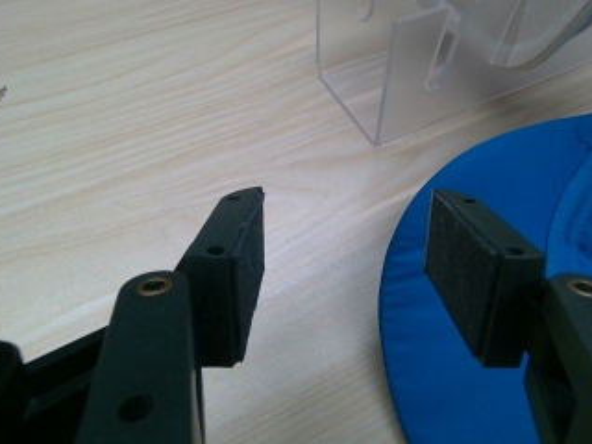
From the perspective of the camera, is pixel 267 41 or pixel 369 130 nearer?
pixel 369 130

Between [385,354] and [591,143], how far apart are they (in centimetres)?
11.5

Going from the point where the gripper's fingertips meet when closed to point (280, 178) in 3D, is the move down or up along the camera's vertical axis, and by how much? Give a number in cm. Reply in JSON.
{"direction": "up", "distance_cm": 2.3}

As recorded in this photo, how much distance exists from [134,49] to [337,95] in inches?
5.34

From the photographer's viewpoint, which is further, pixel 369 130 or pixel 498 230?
pixel 369 130

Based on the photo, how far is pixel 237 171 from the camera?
0.657 ft

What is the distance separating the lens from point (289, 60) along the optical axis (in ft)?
0.81

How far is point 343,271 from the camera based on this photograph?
0.552 feet

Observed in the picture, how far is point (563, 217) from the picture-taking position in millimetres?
149

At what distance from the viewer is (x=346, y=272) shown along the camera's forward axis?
0.550ft

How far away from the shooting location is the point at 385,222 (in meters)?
0.18

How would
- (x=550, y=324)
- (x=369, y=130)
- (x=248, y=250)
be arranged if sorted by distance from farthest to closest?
(x=369, y=130), (x=248, y=250), (x=550, y=324)

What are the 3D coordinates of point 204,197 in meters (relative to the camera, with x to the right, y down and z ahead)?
(-0.043, -0.012, 0.192)

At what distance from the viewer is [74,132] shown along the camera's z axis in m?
0.22

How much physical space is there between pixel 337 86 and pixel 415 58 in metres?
0.07

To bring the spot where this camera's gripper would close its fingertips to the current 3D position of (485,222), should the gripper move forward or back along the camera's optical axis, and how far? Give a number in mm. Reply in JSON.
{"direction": "back", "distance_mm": 24}

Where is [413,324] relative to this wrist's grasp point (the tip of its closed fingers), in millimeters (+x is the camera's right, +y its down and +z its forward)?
(24, 34, 27)

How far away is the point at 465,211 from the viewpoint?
9.2 cm

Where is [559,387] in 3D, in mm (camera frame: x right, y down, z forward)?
(46, 29, 67)

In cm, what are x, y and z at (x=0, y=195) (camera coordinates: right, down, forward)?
(-14.0, -1.3, 19.9)

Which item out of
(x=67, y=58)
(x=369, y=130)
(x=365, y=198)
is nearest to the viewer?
(x=365, y=198)

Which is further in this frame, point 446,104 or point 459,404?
point 446,104

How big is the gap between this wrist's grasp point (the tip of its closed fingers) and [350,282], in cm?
5.9

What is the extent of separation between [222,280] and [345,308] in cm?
9.1

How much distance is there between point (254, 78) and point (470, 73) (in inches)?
4.73

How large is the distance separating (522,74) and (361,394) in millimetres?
189

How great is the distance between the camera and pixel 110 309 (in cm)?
16.4
